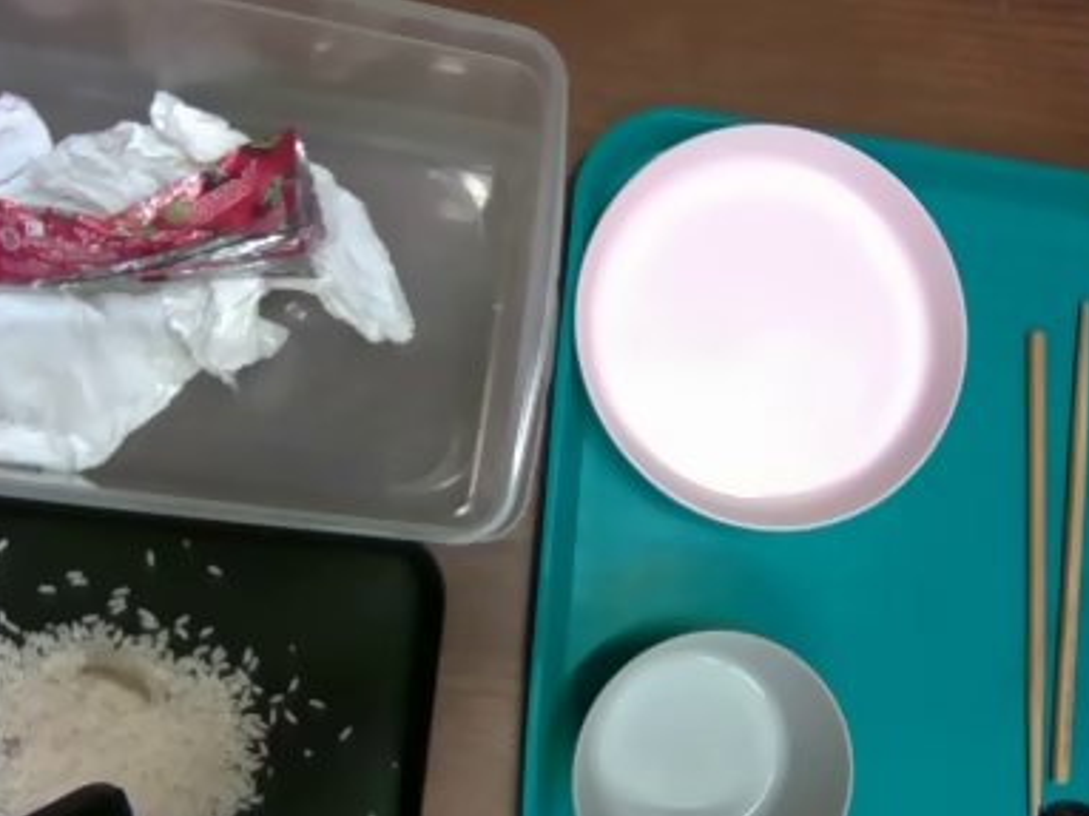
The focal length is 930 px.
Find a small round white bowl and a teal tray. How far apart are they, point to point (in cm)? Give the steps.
Small round white bowl: pixel (712, 777), depth ≈ 43.0 cm
Teal tray: pixel (882, 592), depth ≈ 44.9 cm
Gap across the image ≈ 12.0 cm
Depth gap = 44.9 - 43.0 = 1.9 cm
Straight-line distance = √(gap across the image² + depth gap²) = √(12.0² + 1.9²) = 12.1 cm
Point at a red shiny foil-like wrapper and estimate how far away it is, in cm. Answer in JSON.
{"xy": [231, 223], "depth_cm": 36.3}
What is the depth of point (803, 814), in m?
0.417
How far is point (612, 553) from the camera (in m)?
0.429
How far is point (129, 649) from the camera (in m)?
0.393
